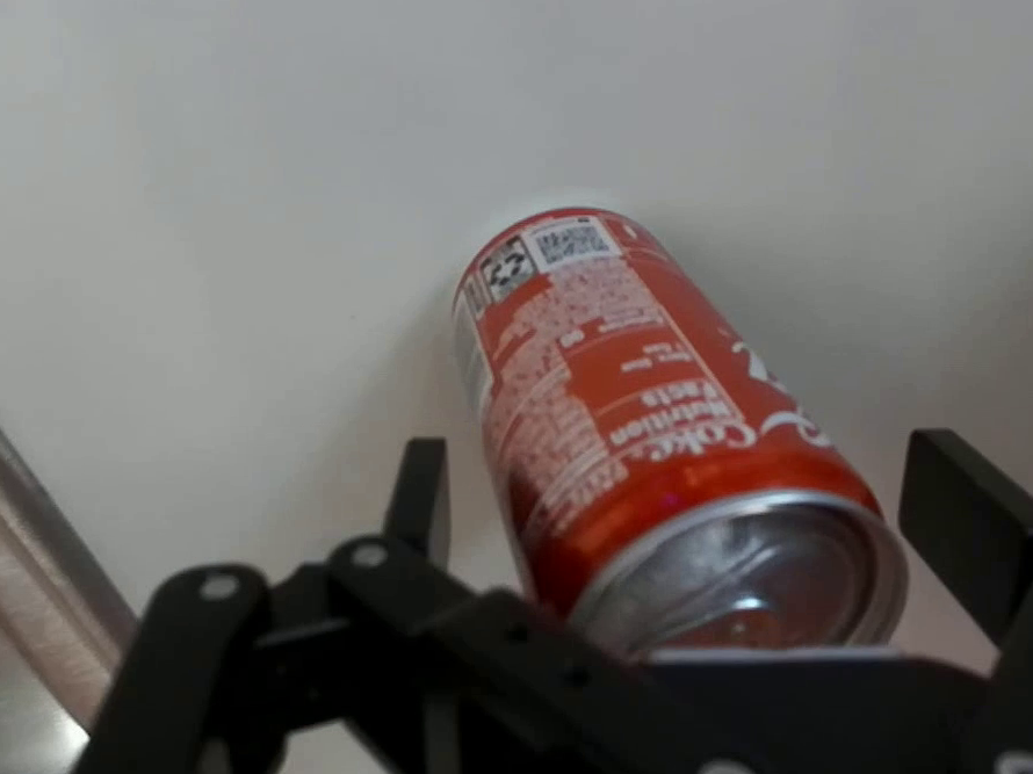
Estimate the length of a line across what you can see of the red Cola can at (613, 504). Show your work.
True size ≈ 5.3 cm
Edges: (526, 580), (768, 372)
Apparent size = √((768 − 526)² + (580 − 372)²) = 319 px
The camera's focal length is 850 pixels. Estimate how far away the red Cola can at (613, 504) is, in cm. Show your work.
Depth = focal length × true size ÷ apparent size = 850 × 5.3 ÷ 319 = 14.1 cm
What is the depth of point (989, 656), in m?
0.35
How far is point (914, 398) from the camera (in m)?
0.25
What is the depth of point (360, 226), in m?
0.19
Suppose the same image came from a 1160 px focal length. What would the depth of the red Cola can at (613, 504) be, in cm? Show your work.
Depth = focal length × true size ÷ apparent size = 1160 × 5.3 ÷ 319 = 19.3 cm
